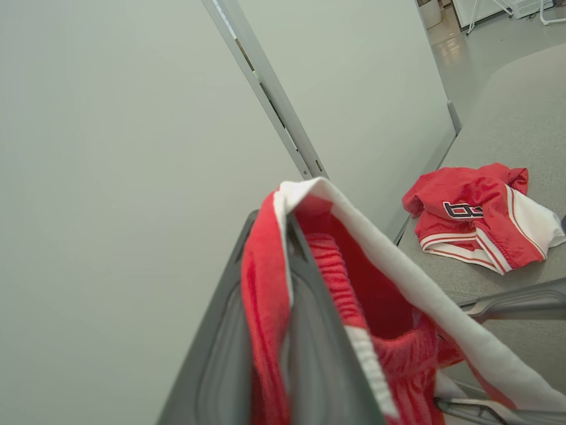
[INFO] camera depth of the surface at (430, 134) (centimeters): 124.4
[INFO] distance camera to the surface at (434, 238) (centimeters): 52.1
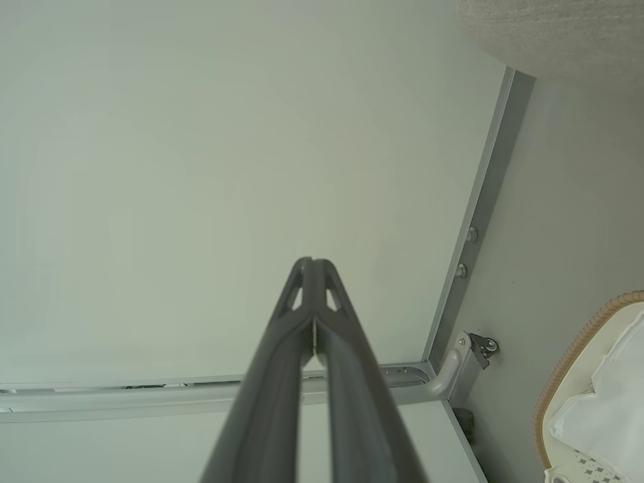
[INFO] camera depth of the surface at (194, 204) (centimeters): 63.8
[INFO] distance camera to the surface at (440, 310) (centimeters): 88.4
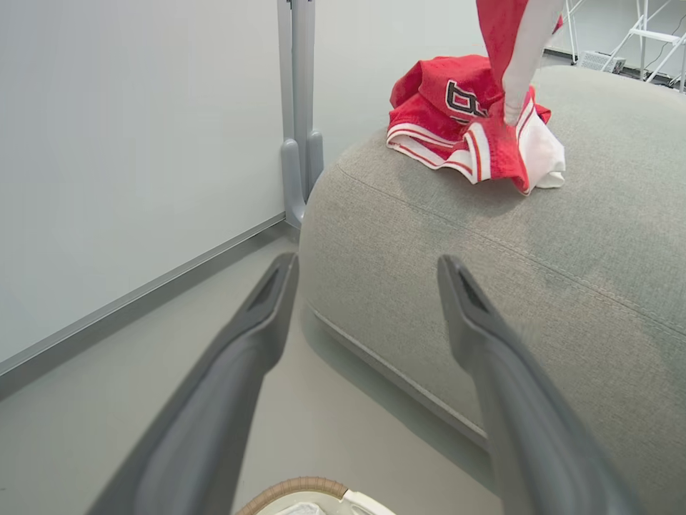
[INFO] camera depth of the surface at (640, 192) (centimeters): 34.1
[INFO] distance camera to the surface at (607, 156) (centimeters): 40.0
